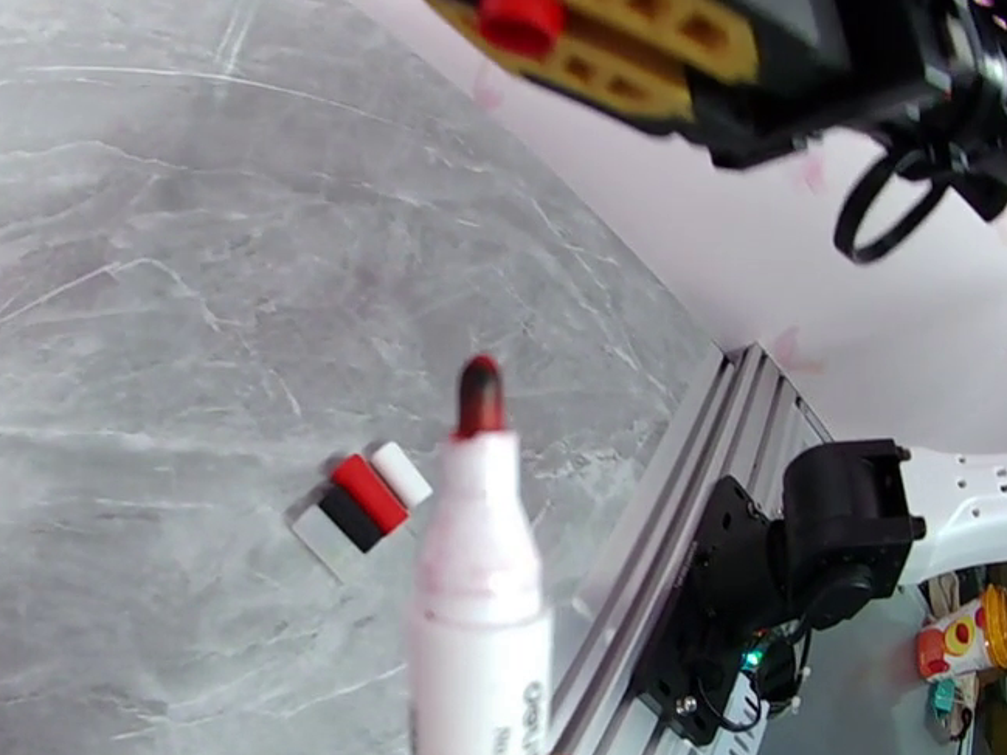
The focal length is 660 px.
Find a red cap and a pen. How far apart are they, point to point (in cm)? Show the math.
Red cap: pixel (522, 19), depth ≈ 8.7 cm
Pen: pixel (478, 614), depth ≈ 5.8 cm
Offset in the image plane ≈ 8.6 cm
Depth offset = 8.7 − 5.8 = 2.9 cm
Distance = √(offset in the image plane² + depth offset²) = √(8.6² + 2.9²) = 9.1 cm
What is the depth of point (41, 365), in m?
0.237
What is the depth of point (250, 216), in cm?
33.6
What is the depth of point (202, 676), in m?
0.228
